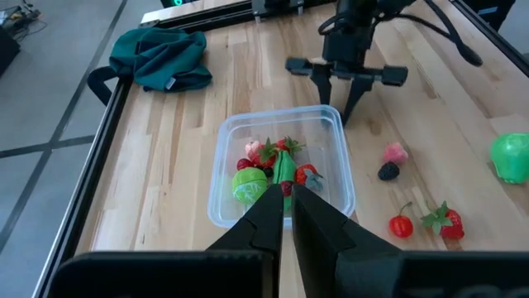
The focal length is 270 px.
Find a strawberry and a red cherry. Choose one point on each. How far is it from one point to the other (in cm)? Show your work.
Strawberry: pixel (447, 223), depth ≈ 29.9 cm
Red cherry: pixel (400, 225), depth ≈ 31.1 cm
Offset in the image plane ≈ 4.8 cm
Depth offset = 31.1 - 29.9 = 1.2 cm
Straight-line distance = √(offset in the image plane² + depth offset²) = √(4.8² + 1.2²) = 4.9 cm
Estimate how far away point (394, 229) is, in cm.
31.4
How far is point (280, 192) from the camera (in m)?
0.097
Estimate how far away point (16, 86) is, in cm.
239.1
